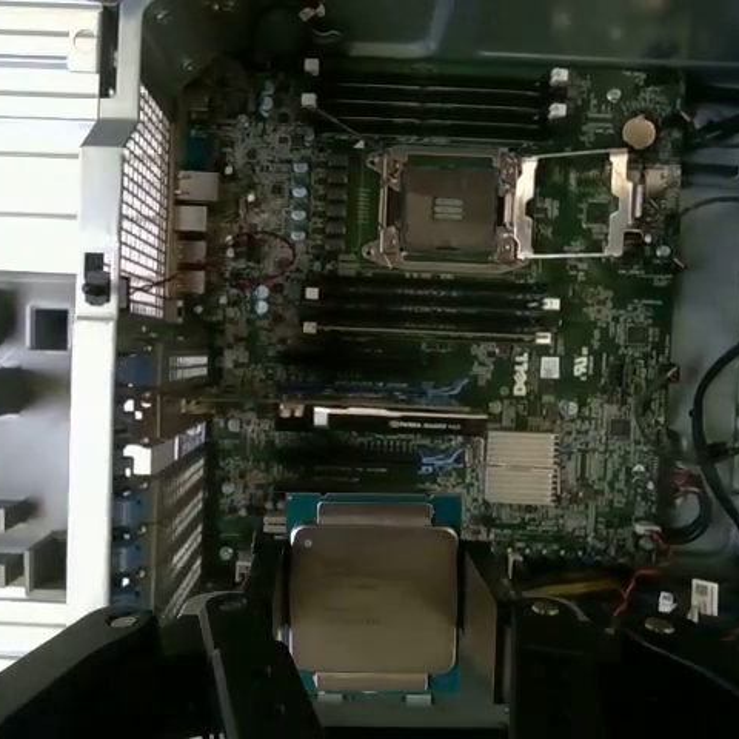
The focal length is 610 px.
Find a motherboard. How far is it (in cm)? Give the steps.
Pixel: (442, 260)
Edges: (201, 319), (670, 315)
Span in pixels = √((670 - 201)² + (319 - 315)²) = 469 px
Real span ≈ 29.3 cm
Distance = focal length × real span / span in pixels = 610 × 29.3 / 469 = 38.1 cm
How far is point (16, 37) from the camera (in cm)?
39.6
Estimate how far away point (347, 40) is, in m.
0.36
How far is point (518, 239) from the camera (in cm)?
36.7
